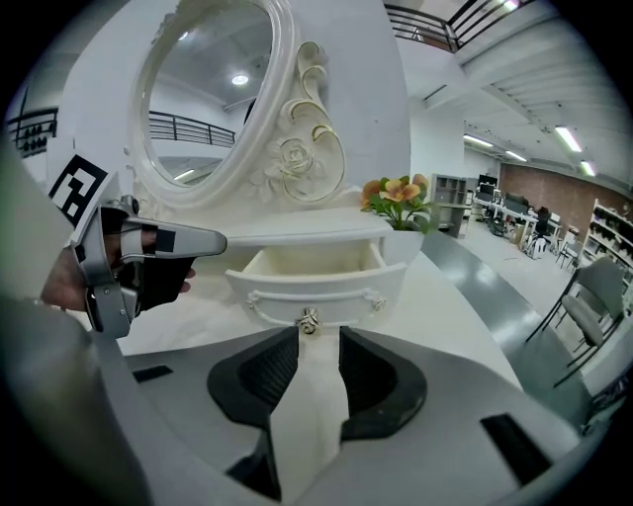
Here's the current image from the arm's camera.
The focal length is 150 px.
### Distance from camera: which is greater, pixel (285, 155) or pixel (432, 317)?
Pixel (285, 155).

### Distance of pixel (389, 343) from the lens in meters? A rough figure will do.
0.07 m.

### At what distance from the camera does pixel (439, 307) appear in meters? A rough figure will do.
0.15 m.

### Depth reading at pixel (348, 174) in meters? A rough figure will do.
0.26 m.

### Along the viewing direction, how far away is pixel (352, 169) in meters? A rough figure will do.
0.26 m.

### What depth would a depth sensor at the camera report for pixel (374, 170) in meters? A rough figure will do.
0.26 m.

